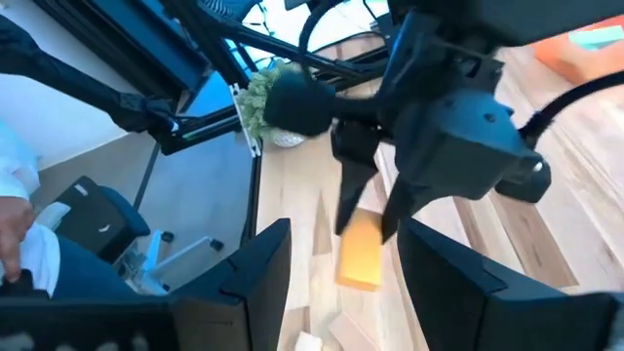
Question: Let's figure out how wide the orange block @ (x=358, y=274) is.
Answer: The true width of the orange block @ (x=358, y=274) is 3.0 cm.

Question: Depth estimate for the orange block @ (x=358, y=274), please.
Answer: The orange block @ (x=358, y=274) appears at a camera distance of 21.2 cm.

